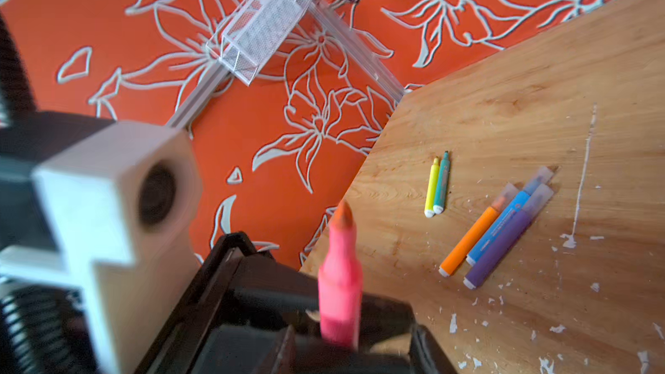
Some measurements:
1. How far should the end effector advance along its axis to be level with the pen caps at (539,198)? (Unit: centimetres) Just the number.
20.1
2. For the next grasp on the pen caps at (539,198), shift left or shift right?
right
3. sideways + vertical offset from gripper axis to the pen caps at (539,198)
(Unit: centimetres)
right: 20.6, then down: 6.7
